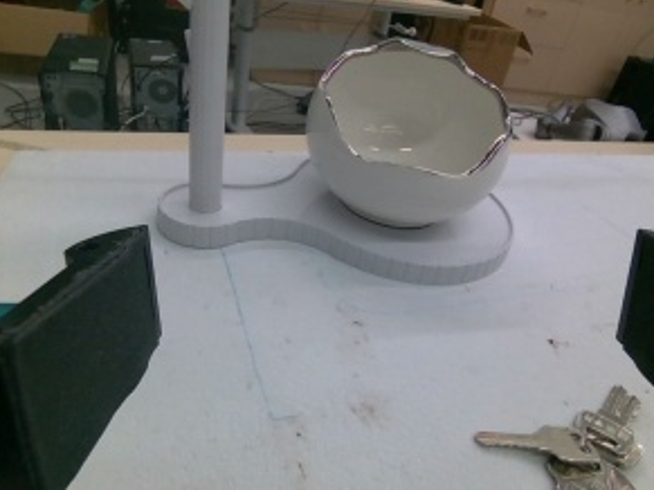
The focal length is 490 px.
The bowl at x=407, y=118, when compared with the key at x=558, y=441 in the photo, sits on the left.
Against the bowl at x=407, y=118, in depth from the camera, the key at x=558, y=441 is closer.
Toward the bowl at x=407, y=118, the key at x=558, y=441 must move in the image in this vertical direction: up.
